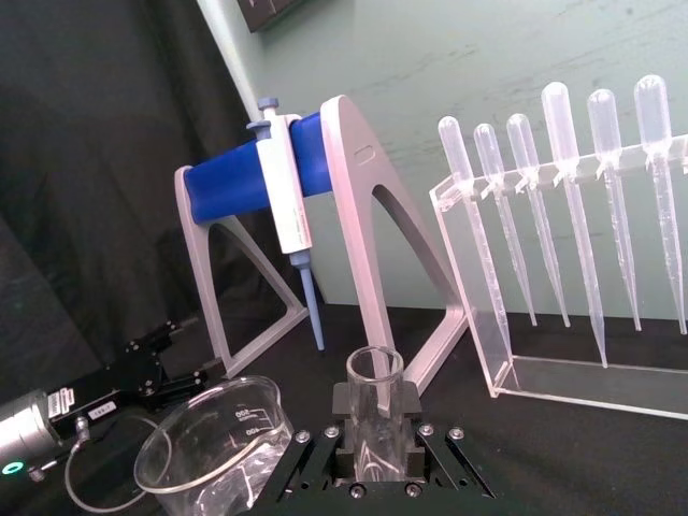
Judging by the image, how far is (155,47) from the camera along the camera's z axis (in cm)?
83.1

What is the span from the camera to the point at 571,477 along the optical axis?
27.2cm

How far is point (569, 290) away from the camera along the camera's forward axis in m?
0.749

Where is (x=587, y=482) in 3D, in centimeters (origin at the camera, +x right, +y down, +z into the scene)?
(15.5, 14.2, 26.6)

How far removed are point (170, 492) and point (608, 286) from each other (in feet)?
2.384

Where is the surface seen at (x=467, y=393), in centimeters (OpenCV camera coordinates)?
(11.1, 12.1, 37.8)

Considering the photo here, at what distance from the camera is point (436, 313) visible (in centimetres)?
54.7

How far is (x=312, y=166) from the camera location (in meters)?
0.381

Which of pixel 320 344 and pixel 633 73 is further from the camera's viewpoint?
pixel 633 73

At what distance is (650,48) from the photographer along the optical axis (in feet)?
1.673

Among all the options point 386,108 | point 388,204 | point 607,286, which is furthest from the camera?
point 386,108

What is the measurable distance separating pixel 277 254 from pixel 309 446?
91.4 cm

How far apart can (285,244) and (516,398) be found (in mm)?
238

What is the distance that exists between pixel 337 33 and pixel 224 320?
1.876ft

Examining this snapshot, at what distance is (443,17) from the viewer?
0.649 metres

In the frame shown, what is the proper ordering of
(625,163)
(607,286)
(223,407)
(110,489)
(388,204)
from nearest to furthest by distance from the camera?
(625,163) → (223,407) → (388,204) → (110,489) → (607,286)

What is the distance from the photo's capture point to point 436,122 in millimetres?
739

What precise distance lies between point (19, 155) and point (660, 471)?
0.902 metres

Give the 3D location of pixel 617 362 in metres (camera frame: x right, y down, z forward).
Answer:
(0.225, 0.085, 0.343)

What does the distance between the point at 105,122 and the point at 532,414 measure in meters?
0.829

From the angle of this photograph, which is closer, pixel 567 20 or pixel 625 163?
pixel 625 163

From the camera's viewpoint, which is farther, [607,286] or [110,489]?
[607,286]

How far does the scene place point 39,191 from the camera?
712 mm
